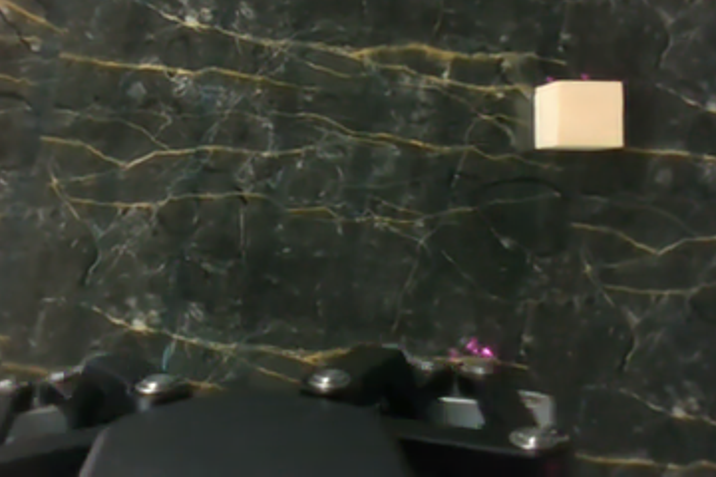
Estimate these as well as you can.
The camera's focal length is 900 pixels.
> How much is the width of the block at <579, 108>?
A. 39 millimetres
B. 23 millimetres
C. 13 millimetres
A.
